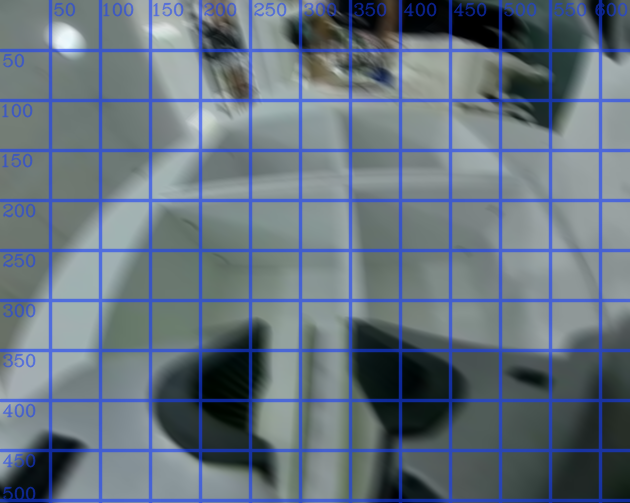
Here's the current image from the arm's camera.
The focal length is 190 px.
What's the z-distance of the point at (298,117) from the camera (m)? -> 0.411 meters
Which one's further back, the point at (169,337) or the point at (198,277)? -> the point at (198,277)
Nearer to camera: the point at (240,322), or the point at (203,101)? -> the point at (240,322)
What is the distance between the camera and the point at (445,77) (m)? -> 0.836 meters
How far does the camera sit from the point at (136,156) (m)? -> 3.106 meters
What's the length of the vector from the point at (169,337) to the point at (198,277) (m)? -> 0.142 meters
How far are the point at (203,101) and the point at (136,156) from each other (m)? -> 2.189 meters
